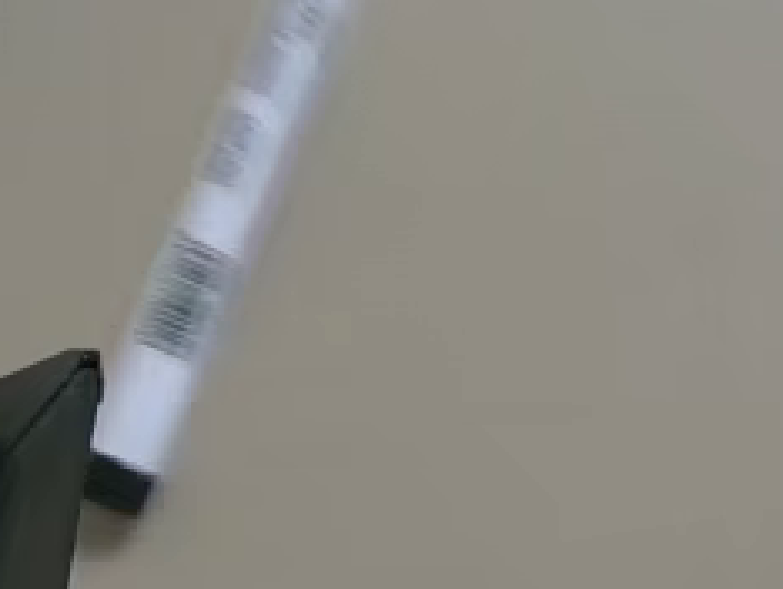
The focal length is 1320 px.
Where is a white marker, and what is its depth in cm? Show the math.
Location: (242, 172)
Edges: (197, 169), (274, 202)
Apparent size = sqrt((274 - 197)^2 + (202 - 169)^2) = 84 px
True size ≈ 1.5 cm
Distance = focal length * true size / apparent size = 1320 * 1.5 / 84 = 23.6 cm
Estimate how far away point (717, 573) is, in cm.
20.4
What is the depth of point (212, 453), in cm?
22.0
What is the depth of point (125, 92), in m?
0.236
